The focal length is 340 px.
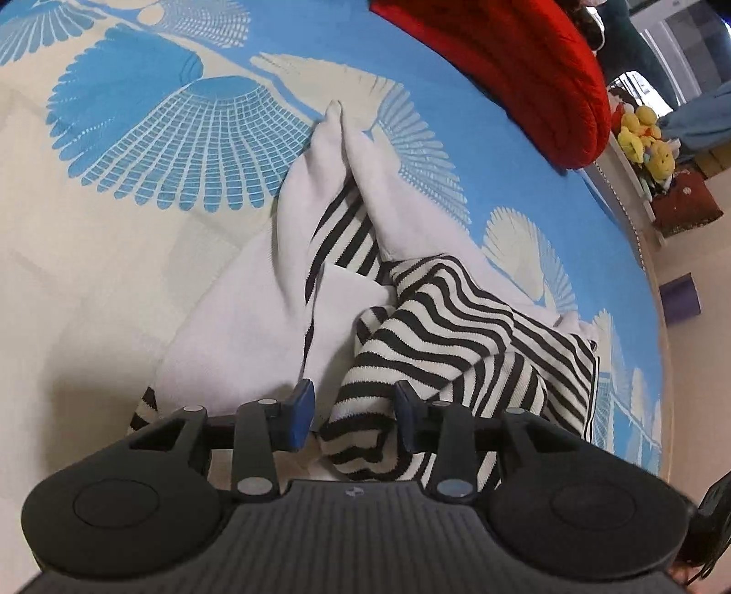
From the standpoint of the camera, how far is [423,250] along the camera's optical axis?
243 mm

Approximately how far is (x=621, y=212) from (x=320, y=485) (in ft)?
4.79

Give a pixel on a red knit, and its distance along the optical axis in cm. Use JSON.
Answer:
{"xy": [526, 69], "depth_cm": 44.5}

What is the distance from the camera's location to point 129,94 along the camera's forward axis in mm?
167

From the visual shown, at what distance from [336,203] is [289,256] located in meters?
0.06

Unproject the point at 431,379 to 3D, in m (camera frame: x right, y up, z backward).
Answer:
(0.037, -0.037, -0.165)

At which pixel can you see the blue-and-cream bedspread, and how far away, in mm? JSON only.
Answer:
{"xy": [137, 151], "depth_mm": 166}

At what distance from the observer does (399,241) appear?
0.776 feet

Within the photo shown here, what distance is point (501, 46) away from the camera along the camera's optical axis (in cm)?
42.5

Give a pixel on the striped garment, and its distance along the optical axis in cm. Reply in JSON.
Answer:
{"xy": [439, 329], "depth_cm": 18.2}

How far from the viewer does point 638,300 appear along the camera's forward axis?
31.12 inches

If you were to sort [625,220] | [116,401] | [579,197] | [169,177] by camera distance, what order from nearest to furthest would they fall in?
[116,401] → [169,177] → [579,197] → [625,220]

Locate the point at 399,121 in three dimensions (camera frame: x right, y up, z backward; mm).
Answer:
(44, 194, -320)

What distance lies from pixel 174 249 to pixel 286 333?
0.08 metres

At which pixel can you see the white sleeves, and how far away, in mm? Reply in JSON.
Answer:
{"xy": [329, 183], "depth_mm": 223}

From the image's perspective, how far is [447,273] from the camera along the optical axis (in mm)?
202

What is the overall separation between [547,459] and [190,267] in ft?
0.60

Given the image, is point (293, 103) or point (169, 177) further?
point (293, 103)

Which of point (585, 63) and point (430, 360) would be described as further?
point (585, 63)

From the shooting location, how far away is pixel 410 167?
30.6 centimetres

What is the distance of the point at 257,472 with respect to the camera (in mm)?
64
